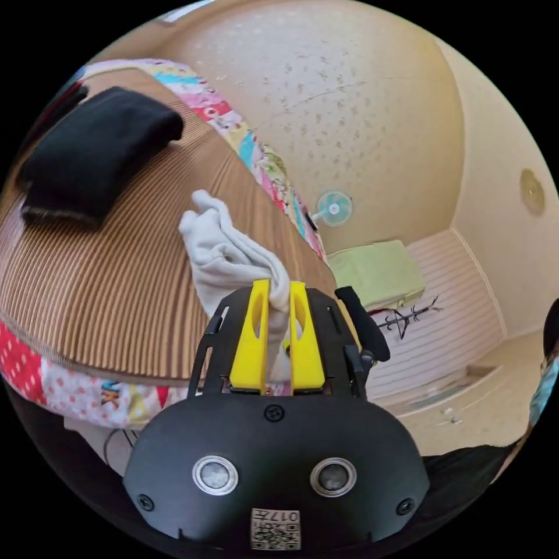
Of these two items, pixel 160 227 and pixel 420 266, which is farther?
pixel 420 266

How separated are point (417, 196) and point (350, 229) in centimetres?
113.9

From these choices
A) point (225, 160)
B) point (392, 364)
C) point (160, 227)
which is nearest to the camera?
point (160, 227)

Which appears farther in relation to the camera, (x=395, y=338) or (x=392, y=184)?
(x=395, y=338)

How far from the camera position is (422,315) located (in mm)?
1999

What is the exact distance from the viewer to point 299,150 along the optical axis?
1224 mm

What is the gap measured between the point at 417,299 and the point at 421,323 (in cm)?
38.4

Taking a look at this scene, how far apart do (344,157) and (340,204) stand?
1.699 ft

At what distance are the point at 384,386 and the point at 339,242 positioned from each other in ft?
7.64

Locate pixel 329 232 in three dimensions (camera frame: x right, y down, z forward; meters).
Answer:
(0.645, -0.739, 2.122)

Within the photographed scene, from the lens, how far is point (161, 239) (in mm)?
219

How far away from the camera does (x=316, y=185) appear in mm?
1550

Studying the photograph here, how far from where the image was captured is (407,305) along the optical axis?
2133 mm

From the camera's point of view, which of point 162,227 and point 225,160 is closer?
point 162,227

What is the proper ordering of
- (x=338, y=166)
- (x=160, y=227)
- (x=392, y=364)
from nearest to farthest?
1. (x=160, y=227)
2. (x=338, y=166)
3. (x=392, y=364)

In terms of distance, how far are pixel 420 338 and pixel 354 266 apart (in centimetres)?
157.8

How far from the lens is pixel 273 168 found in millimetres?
1063

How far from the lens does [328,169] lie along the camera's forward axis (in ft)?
4.60

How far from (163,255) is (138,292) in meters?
0.07

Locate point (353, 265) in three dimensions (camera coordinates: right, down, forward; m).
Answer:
(1.054, -0.298, 2.272)

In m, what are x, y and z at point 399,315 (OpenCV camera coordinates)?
(1.737, 0.441, 2.051)

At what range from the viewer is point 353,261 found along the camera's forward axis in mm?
2303

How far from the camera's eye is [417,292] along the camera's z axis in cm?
189.0
